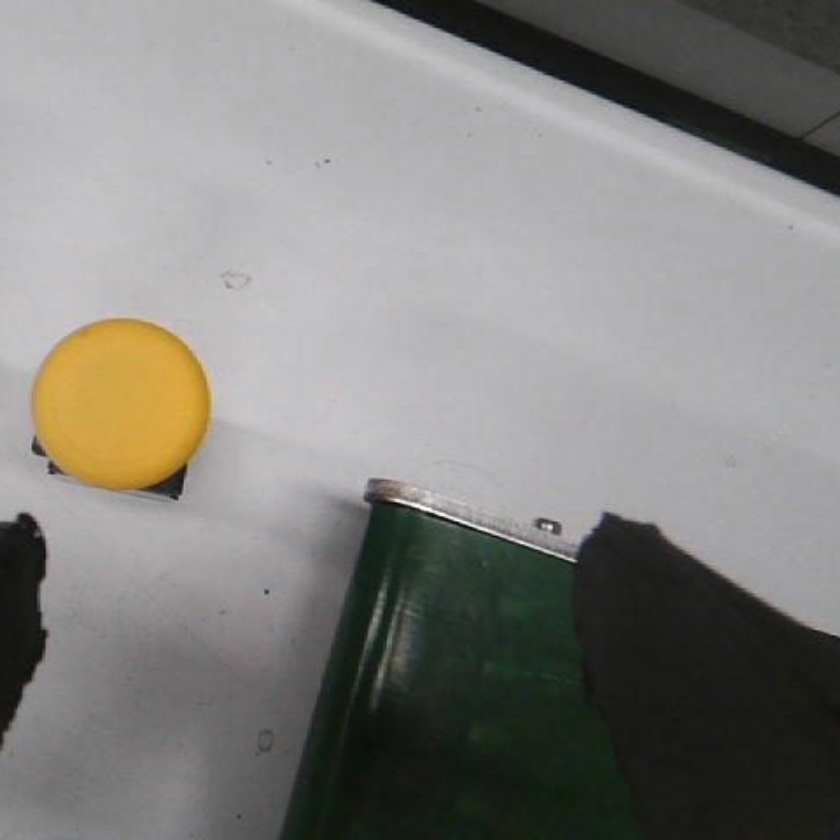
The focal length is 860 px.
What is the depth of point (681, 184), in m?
0.33
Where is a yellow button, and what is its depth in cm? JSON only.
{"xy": [119, 392], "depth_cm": 19.2}
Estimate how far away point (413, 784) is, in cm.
19.2
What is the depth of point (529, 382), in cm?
29.7
